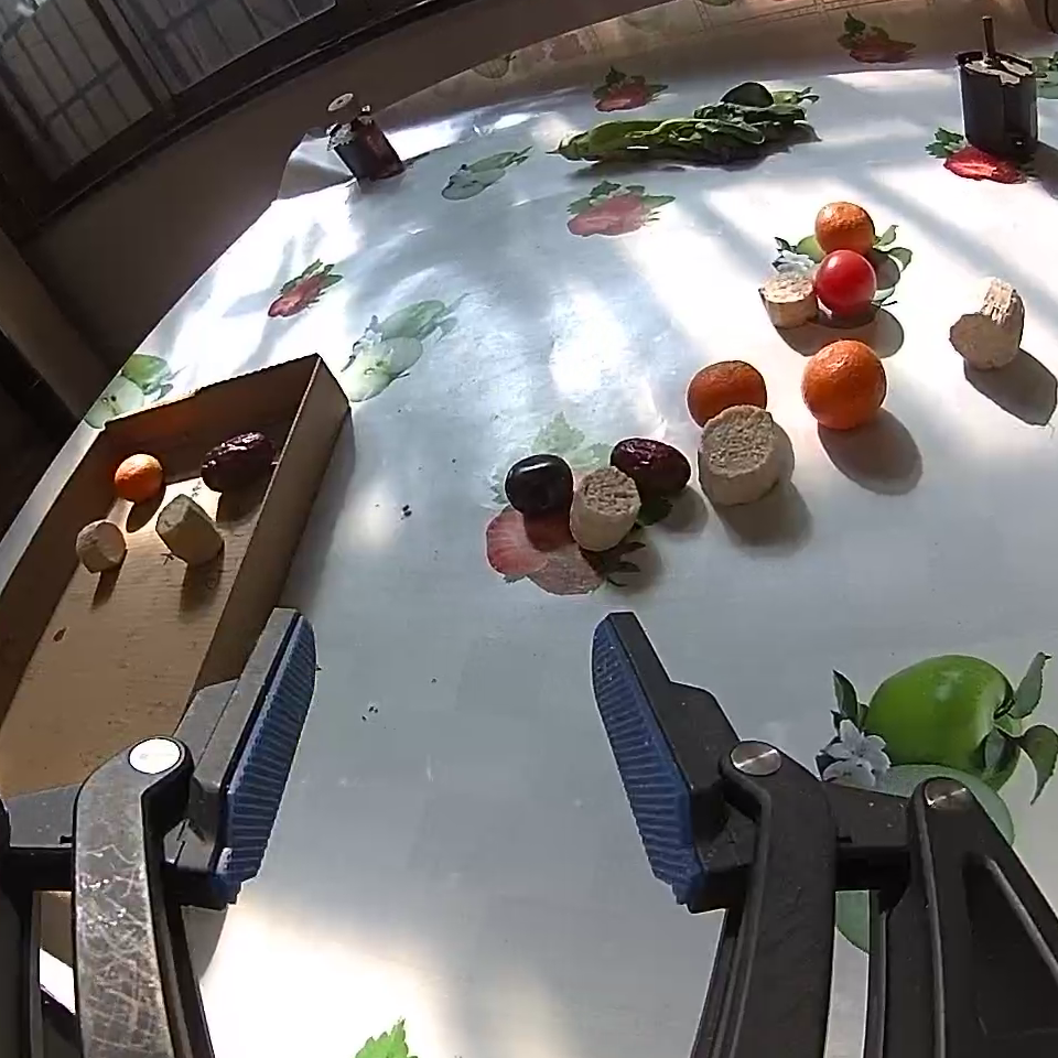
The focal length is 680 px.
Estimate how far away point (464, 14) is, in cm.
113.9
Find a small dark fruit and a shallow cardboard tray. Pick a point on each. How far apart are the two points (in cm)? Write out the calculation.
Small dark fruit: at (658, 466), depth ≈ 24.1 cm
Shallow cardboard tray: at (83, 665), depth ≈ 32.0 cm
Difference in the image plane ≈ 30.0 cm
Depth difference = 32.0 - 24.1 = 7.9 cm
Distance = √(difference in the image plane² + depth difference²) = √(30.0² + 7.9²) = 31.0 cm
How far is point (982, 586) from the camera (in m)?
0.17
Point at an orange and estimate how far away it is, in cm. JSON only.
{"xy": [842, 377], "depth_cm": 21.8}
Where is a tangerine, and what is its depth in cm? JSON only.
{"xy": [842, 227], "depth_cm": 28.4}
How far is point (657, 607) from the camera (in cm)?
22.0
